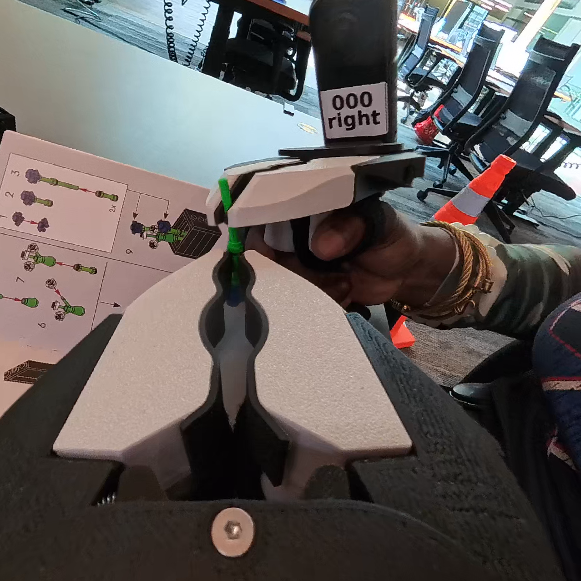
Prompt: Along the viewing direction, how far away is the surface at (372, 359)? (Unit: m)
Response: ~0.085 meters

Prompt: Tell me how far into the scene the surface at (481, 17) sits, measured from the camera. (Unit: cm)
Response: ~506.9 centimeters

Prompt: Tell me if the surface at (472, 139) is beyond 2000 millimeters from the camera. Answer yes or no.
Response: yes

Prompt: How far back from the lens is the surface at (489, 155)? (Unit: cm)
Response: ~244.9 centimeters

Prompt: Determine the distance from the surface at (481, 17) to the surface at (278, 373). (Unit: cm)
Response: ~656.5 centimeters

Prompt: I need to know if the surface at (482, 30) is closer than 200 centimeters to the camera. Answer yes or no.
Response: no

